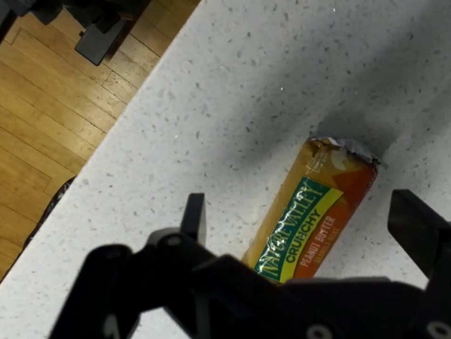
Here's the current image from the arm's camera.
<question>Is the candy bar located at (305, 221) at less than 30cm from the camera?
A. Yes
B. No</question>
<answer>A</answer>
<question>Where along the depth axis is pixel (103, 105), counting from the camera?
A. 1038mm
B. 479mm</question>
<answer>A</answer>
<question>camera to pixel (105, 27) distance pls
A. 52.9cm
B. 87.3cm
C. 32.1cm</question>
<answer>C</answer>
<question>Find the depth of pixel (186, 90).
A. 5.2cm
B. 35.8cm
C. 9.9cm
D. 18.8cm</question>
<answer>D</answer>
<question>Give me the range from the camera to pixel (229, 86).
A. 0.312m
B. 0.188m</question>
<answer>B</answer>
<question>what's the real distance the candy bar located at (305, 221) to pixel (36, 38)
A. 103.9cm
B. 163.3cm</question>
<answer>A</answer>
